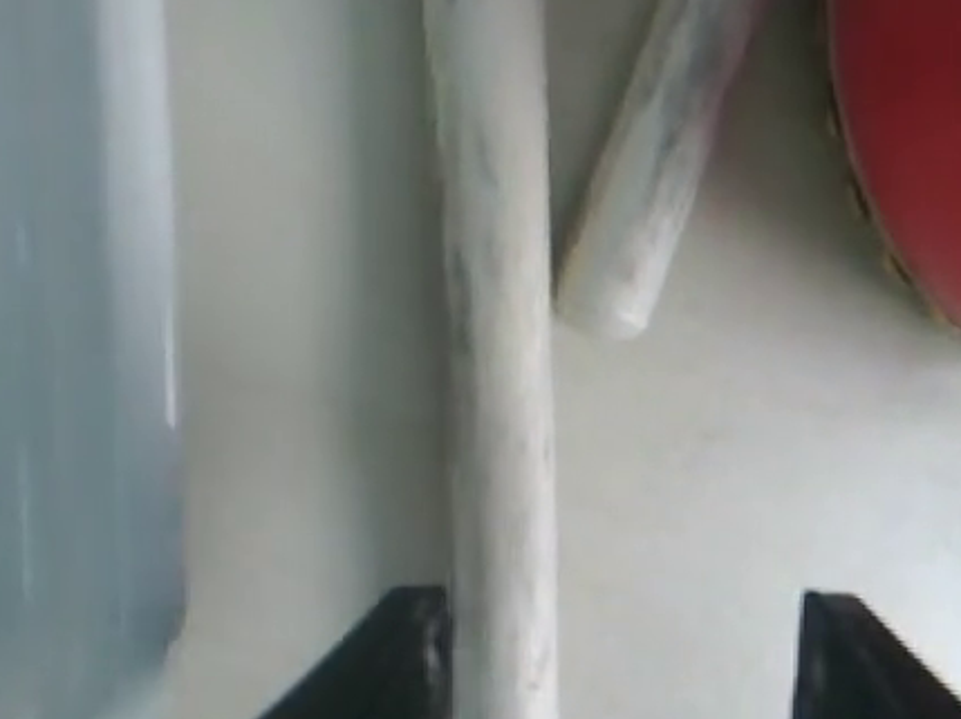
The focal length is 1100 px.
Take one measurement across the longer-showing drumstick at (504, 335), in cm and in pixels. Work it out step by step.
Real span ≈ 1.3 cm
Edge pixels: (451, 338), (547, 334)
Span in pixels = sqrt((547 - 451)^2 + (338 - 334)^2) = 96 px
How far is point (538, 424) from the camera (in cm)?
15.0
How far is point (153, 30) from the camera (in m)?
0.12
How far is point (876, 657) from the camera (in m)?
0.10
